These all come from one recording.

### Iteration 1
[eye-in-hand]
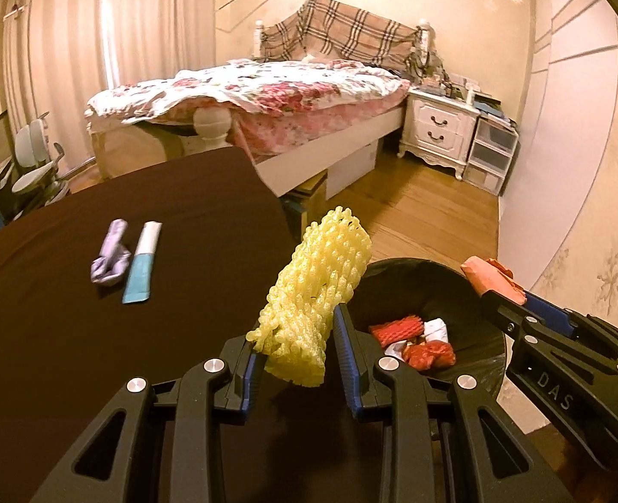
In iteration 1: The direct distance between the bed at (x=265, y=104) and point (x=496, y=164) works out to 1.68m.
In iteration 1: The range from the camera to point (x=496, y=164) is 1.45m.

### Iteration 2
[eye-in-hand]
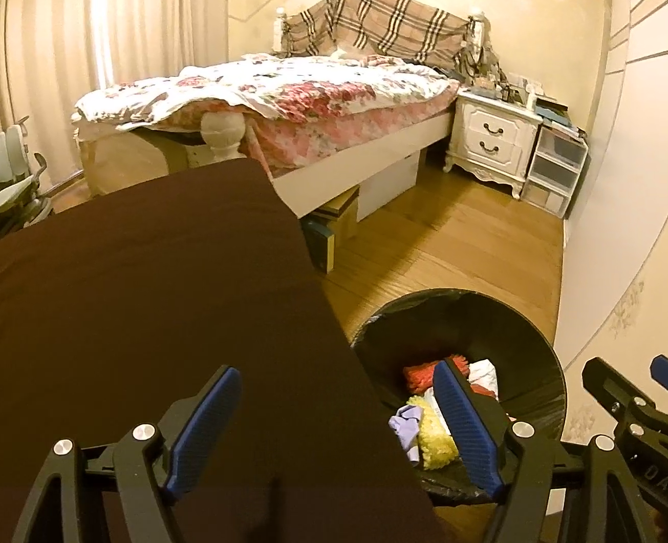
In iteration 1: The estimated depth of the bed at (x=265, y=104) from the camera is 0.64m.
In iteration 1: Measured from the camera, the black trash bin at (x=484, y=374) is 0.27m away.
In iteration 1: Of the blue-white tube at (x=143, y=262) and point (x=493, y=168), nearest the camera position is the blue-white tube at (x=143, y=262).
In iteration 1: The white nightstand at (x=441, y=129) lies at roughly 1.53m from the camera.
